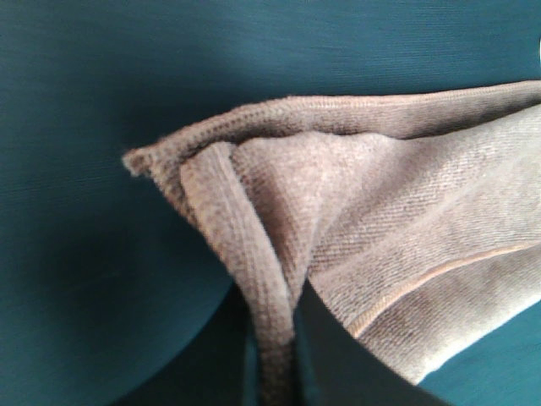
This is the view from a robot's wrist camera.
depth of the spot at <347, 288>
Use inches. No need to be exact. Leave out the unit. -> 6
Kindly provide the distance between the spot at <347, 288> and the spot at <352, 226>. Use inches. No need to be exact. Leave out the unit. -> 1
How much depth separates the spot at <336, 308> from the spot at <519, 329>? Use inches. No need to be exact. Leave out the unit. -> 4
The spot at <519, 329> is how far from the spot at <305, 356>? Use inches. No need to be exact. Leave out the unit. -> 9
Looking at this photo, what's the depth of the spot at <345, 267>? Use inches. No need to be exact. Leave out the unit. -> 6
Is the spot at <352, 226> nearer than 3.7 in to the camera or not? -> No
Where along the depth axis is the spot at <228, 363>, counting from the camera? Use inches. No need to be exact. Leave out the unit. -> 3
